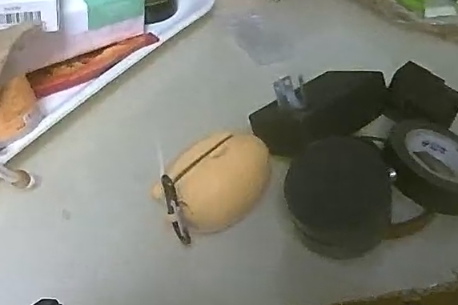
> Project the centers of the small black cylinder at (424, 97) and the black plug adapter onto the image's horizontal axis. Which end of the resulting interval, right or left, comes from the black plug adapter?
left
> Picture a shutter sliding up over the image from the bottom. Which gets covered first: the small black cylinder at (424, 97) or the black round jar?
the black round jar
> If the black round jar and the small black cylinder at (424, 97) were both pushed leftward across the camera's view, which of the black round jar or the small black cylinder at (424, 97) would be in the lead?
the black round jar
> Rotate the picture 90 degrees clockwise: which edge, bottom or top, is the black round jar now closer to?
bottom
